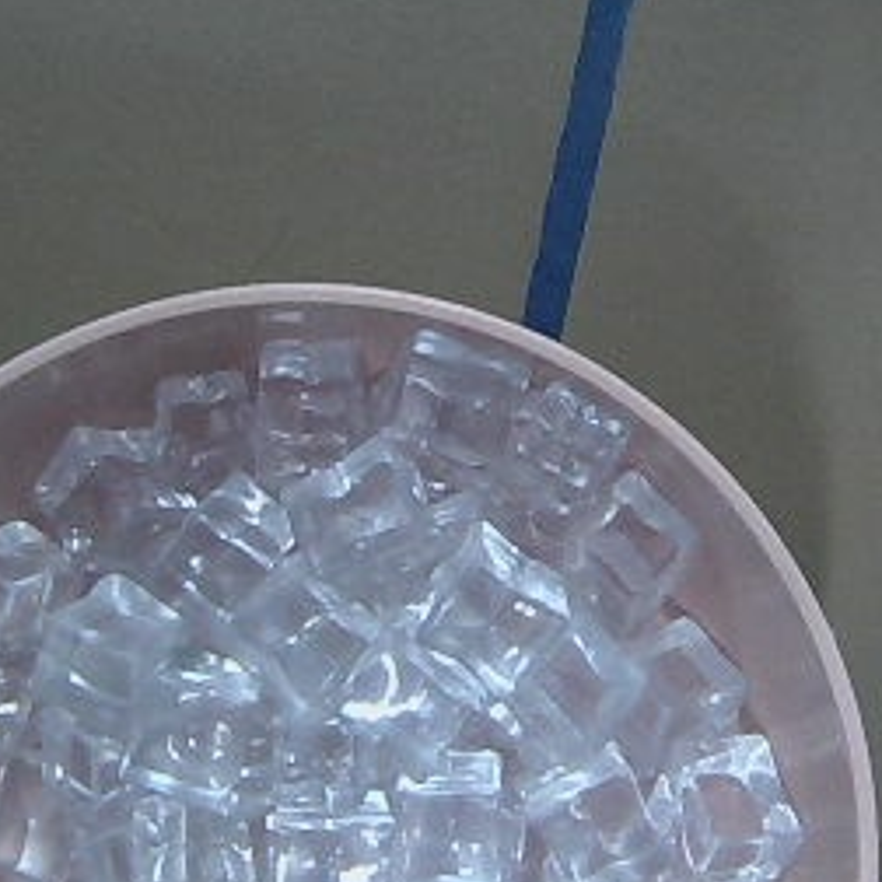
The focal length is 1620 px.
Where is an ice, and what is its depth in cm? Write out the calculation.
Location: (726, 817)
Edge pixels: (671, 835), (789, 803)
Apparent size = sqrt((789 - 671)**2 + (835 - 803)**2) = 122 px
Physical size ~ 2.4 cm
Depth = focal length * physical size / apparent size = 1620 * 2.4 / 122 = 31.9 cm
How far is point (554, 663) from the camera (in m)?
0.315
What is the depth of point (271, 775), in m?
0.320
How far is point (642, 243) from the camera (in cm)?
37.7
